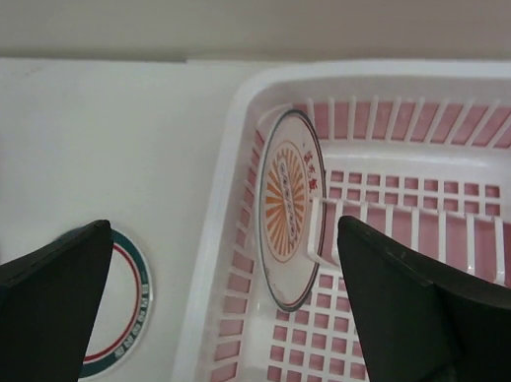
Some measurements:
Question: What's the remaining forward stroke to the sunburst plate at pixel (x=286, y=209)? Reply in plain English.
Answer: 124 millimeters more.

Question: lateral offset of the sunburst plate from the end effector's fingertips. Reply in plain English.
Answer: My estimate is 50 millimeters to the right.

